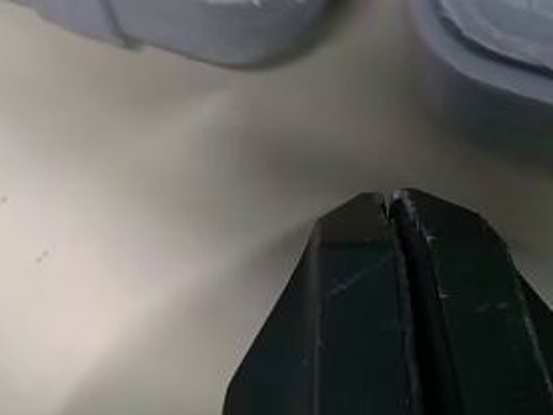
Which has the larger depth value, the spot at pixel (455, 391) or the spot at pixel (511, 49)? Answer in a sentence.
Of the spot at pixel (455, 391) and the spot at pixel (511, 49), the one farther from the camera is the spot at pixel (511, 49).

Let me check the distance from the spot at pixel (511, 49) to the spot at pixel (357, 273). Reply in plain English.
Straight-line distance, the spot at pixel (511, 49) to the spot at pixel (357, 273): 3.7 cm.

Could you estimate how far the spot at pixel (165, 181) is from the camera? Answer in a sentence.
Seen from the camera, the spot at pixel (165, 181) lies at a depth of 10.5 cm.

Please report how much more distance separates the camera from the spot at pixel (353, 85) than from the spot at pixel (357, 273). Answer in a sentence.
The distance from the camera to the spot at pixel (353, 85) exceeds that to the spot at pixel (357, 273) by 3.1 cm.

What's the distance to the spot at pixel (83, 345) from the camera position? Answer in a sentence.
The camera sees the spot at pixel (83, 345) at a depth of 9.9 cm.

Distance of the spot at pixel (353, 85) relative to the spot at pixel (103, 43)? Answer in a sentence.
The spot at pixel (353, 85) lies at a distance from the spot at pixel (103, 43) of about 3.7 cm.

Depth of the spot at pixel (103, 43) from the viewer? Answer in a sentence.
The depth at the spot at pixel (103, 43) is 11.4 cm.

